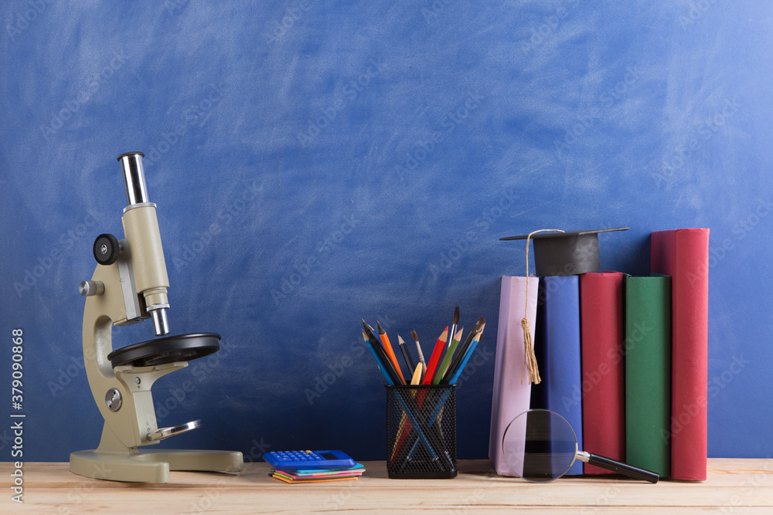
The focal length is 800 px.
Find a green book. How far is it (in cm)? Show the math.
Position in the image: (648, 373)
Opposite edges: (648, 277), (649, 469)
Span in the image = √((649 - 648)² + (469 - 277)²) = 192 px
True span ≈ 20.0 cm
Distance = focal length × true span / span in the image = 800 × 20.0 / 192 = 83.3 cm
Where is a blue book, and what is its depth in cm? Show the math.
Position in the image: (560, 353)
Opposite edges: (556, 276), (568, 475)
Span in the image = √((568 - 556)² + (475 - 276)²) = 199 px
True span ≈ 21.0 cm
Distance = focal length × true span / span in the image = 800 × 21.0 / 199 = 84.4 cm
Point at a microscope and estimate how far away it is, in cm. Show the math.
Position in the image: (137, 363)
Opposite edges: (123, 154), (144, 481)
Span in the image = √((144 - 123)² + (481 - 154)²) = 328 px
True span ≈ 33.8 cm
Distance = focal length × true span / span in the image = 800 × 33.8 / 328 = 82.4 cm
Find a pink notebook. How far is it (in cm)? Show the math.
Position in the image: (510, 364)
Opposite edges: (498, 473), (519, 277)
Span in the image = √((519 - 498)² + (473 - 277)²) = 197 px
True span ≈ 20.7 cm
Distance = focal length × true span / span in the image = 800 × 20.7 / 197 = 84.1 cm
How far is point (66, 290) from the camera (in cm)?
94.2
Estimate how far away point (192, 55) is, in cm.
95.3
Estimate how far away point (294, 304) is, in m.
0.944
